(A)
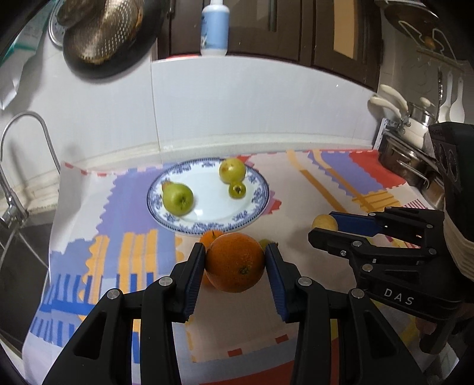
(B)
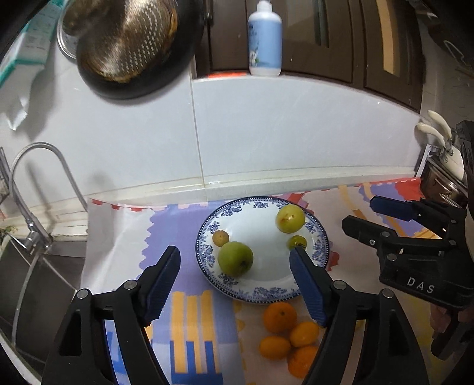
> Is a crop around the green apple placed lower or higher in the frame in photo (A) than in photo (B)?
higher
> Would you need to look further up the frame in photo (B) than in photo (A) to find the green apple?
no
